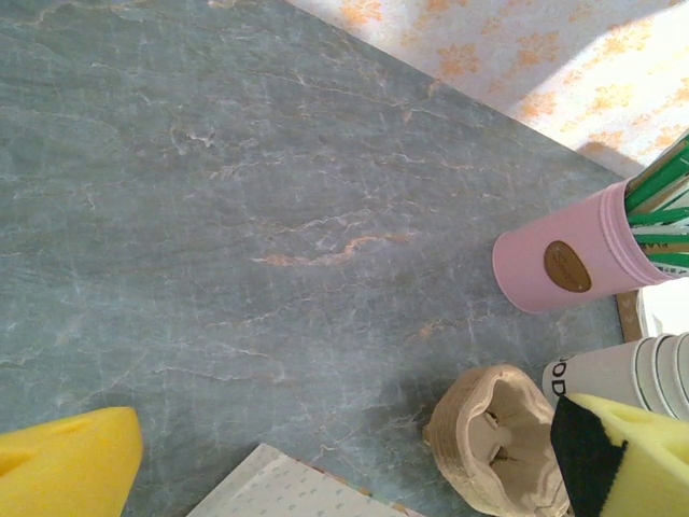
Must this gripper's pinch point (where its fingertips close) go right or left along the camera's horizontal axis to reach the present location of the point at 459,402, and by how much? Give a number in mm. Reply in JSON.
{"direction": "right", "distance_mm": 95}

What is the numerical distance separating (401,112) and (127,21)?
11.75 inches

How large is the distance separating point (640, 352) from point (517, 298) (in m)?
0.129

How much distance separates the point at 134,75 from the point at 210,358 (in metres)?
0.254

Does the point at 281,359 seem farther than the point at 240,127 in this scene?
No

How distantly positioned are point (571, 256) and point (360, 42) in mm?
346

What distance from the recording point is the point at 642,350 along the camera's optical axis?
0.387 m

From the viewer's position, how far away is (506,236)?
0.502 metres

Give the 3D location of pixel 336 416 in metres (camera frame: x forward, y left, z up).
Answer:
(0.357, 0.002, -0.132)

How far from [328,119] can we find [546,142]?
372mm

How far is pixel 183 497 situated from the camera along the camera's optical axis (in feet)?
0.952

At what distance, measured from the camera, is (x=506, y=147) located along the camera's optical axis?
585 mm

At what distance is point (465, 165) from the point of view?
53.2 cm

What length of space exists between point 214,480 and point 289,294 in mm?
153

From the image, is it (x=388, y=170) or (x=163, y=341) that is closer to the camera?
(x=163, y=341)

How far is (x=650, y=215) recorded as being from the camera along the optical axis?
348mm

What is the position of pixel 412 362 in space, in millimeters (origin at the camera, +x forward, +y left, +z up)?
(408, -71, -99)

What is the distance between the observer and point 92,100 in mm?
345

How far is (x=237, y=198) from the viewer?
37.7cm

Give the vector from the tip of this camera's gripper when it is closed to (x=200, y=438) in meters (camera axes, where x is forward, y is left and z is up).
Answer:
(0.212, 0.102, -0.095)

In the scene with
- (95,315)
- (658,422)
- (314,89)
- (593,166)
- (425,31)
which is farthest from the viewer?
(593,166)

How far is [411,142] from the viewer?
50.0 centimetres

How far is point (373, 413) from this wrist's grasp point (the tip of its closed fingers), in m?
0.298

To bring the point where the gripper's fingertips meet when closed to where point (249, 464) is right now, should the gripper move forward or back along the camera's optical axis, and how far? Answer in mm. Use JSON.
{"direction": "forward", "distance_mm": 206}

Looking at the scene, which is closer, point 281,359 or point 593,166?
point 281,359

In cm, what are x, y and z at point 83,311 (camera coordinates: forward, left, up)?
(29.7, 18.1, -3.7)

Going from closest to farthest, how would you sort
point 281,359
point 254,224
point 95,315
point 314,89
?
point 95,315
point 281,359
point 254,224
point 314,89
